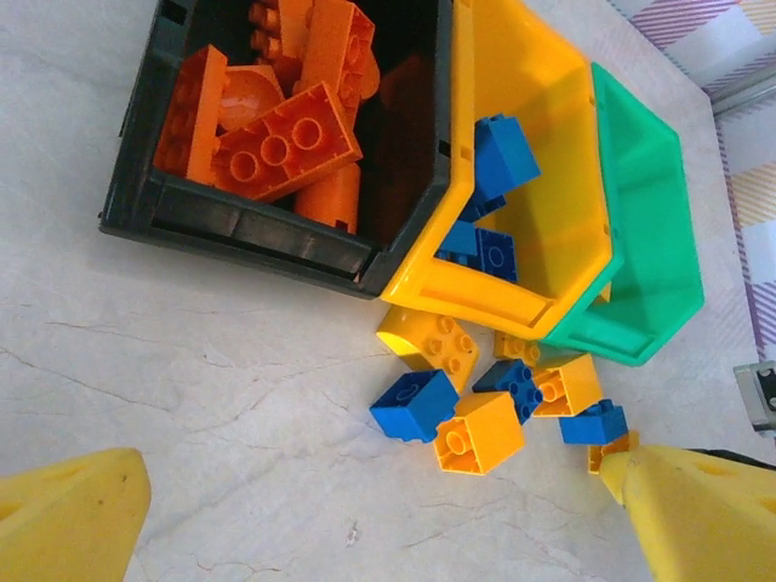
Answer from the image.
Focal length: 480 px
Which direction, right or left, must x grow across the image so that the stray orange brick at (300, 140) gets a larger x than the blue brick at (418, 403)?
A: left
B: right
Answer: A
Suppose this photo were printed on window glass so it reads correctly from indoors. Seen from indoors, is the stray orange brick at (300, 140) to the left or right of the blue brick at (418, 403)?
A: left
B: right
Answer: A
